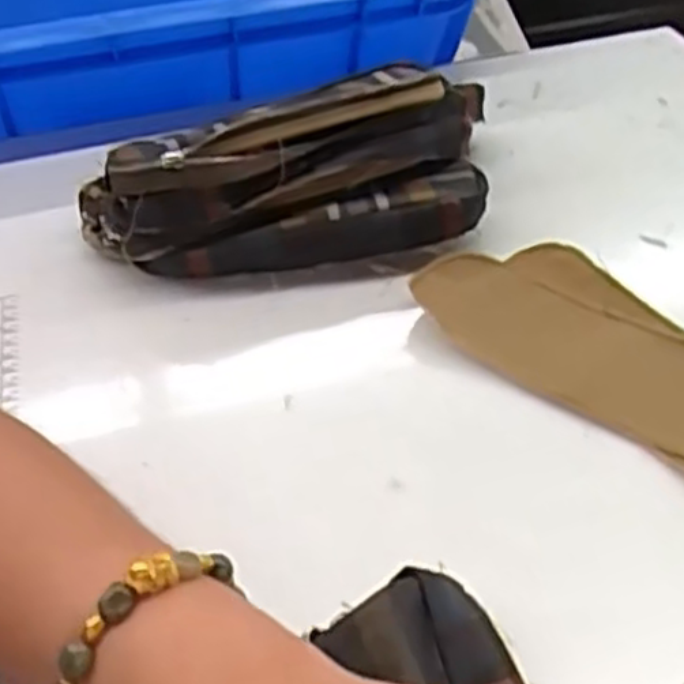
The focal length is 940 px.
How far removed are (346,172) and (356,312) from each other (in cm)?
7.5

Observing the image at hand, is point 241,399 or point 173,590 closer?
point 173,590

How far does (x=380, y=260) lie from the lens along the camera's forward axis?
0.492m

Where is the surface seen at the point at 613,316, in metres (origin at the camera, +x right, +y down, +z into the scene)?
(0.134, -0.013, 0.467)

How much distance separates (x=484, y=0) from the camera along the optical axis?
824mm

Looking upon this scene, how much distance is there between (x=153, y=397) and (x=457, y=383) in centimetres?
14.3

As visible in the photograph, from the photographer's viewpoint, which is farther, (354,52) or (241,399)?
(354,52)

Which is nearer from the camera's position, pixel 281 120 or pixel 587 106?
pixel 281 120

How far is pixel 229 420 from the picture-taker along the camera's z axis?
0.428 m

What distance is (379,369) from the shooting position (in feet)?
1.465

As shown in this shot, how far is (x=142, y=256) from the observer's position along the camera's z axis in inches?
18.93

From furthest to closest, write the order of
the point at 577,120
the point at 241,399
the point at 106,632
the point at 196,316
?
1. the point at 577,120
2. the point at 196,316
3. the point at 241,399
4. the point at 106,632

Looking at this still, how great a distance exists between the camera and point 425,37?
0.656 meters

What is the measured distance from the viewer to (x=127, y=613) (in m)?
0.279

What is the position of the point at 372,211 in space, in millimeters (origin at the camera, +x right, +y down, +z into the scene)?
(16, -68, 487)

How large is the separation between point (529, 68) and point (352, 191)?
0.233 meters

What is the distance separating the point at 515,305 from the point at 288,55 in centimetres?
26.7

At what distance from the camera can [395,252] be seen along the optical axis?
491 millimetres

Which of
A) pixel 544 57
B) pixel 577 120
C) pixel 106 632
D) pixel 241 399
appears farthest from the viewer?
pixel 544 57

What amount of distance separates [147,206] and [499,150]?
0.231 m

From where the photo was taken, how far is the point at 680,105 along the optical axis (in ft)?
2.003

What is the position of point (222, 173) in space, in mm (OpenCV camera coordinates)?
(-60, -86, 468)

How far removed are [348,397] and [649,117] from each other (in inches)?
11.97
